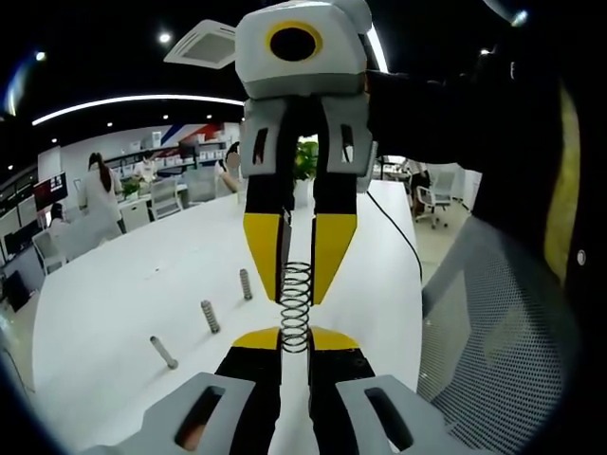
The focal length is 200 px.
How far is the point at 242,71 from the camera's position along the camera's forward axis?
0.278ft

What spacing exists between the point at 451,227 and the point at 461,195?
6.590 feet

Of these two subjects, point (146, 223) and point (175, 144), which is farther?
point (175, 144)

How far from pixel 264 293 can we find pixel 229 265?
5.67 inches

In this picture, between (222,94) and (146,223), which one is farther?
(222,94)

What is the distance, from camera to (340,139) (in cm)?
10.1

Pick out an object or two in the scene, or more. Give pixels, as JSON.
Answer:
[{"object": "white table", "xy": [114, 284]}, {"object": "upright spring", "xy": [296, 305]}]

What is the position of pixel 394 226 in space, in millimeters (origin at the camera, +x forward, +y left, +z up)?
(626, -324, 34)

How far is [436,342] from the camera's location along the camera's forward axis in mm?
211

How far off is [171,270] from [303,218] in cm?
49.3

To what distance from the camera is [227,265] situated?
1.470 ft

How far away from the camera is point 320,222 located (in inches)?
3.76

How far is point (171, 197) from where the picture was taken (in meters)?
2.53

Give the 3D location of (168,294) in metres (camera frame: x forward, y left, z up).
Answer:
(0.339, 0.269, -0.120)

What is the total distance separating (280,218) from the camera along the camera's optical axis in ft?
0.33

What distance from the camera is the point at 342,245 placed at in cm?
9.4

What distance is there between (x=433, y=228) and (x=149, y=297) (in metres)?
3.29

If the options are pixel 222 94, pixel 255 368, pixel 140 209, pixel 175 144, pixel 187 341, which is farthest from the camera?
pixel 175 144
